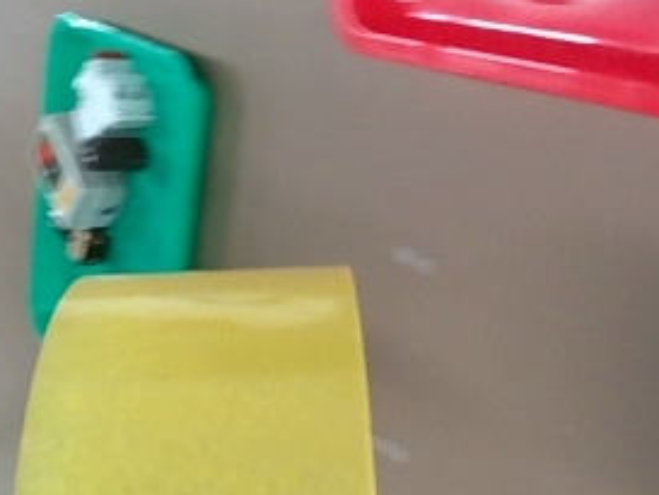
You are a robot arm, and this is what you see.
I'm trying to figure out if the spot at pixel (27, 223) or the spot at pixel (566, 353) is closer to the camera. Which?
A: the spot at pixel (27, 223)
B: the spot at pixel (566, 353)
B
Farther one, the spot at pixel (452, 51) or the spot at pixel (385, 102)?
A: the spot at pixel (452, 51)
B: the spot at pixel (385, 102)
B
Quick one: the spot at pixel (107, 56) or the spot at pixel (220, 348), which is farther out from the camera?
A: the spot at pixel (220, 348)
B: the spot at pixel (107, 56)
B
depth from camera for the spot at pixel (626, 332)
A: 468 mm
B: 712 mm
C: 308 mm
A
